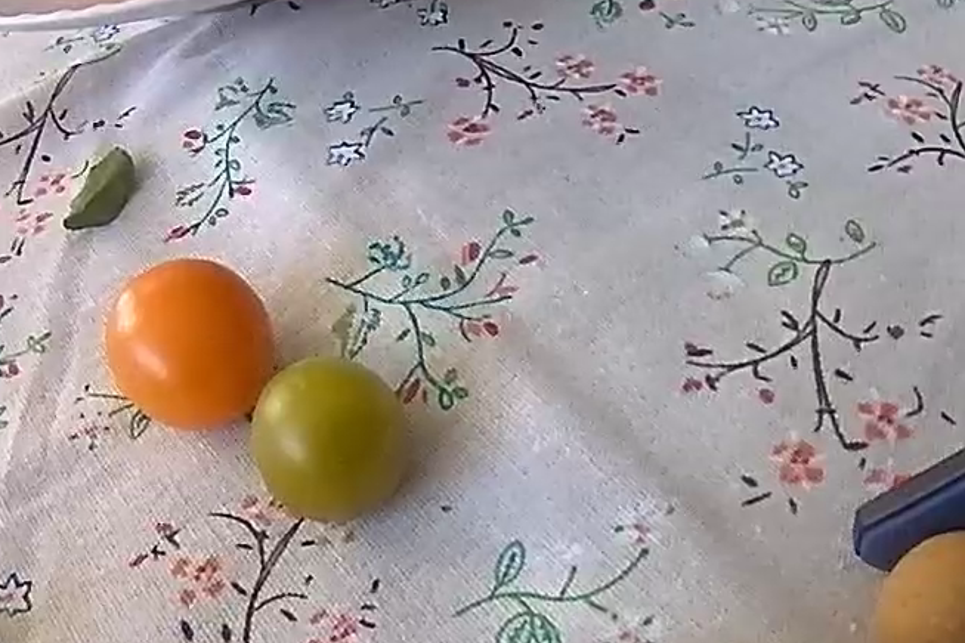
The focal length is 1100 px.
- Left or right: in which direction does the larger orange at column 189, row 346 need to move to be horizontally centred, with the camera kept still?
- right
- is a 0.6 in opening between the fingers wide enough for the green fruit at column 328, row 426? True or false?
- false
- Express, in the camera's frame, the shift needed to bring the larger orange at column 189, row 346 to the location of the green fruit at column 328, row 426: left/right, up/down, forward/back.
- right: 1.2 in; down: 0.6 in; back: 0.4 in
